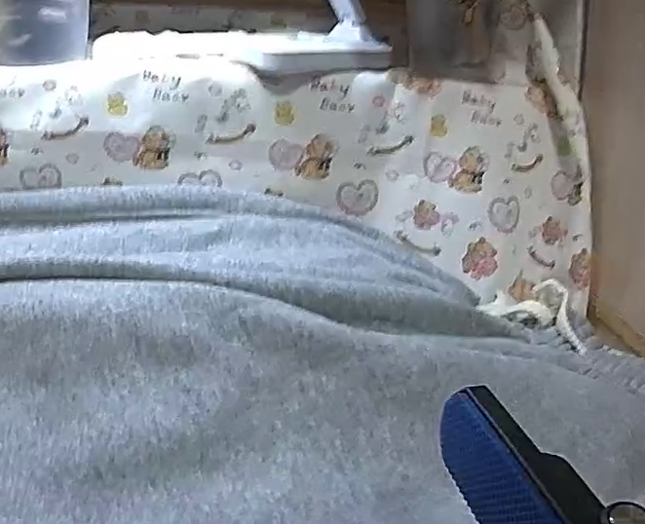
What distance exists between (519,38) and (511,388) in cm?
36.9

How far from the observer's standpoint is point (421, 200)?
504 mm

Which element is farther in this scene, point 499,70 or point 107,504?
point 499,70

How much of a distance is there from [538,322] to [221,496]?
0.216 m

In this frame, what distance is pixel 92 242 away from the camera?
40.5 cm

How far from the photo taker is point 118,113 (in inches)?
17.37

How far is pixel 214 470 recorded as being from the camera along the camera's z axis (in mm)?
223

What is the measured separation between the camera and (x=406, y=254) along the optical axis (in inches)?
17.82

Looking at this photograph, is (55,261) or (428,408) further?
(55,261)

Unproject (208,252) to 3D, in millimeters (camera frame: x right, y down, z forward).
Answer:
(-83, -7, 433)

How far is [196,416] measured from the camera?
0.767ft

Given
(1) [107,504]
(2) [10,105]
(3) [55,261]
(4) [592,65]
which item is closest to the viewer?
(1) [107,504]

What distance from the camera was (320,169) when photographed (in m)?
0.491

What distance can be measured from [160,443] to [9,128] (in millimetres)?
327

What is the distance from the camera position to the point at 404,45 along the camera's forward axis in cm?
49.8

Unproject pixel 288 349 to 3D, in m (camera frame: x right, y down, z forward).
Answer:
(-0.014, 0.037, 0.254)

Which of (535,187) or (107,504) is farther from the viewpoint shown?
(535,187)

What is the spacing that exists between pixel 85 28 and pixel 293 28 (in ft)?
0.665

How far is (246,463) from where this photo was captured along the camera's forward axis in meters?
0.227

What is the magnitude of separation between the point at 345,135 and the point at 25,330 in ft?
1.021

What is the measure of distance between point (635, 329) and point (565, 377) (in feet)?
0.730

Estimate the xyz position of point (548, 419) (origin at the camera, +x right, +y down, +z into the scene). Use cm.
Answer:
(9.8, 6.7, 23.7)

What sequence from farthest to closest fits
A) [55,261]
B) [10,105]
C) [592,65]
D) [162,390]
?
[592,65] → [10,105] → [55,261] → [162,390]
